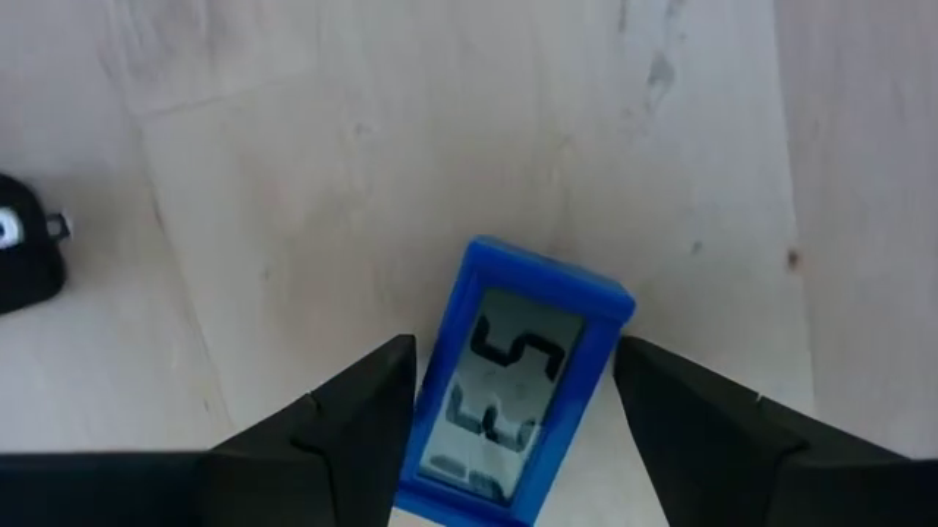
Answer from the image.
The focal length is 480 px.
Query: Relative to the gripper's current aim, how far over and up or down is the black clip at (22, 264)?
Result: Just 10.6cm left and 2.2cm up.
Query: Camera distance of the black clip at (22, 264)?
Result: Depth: 10.1cm.
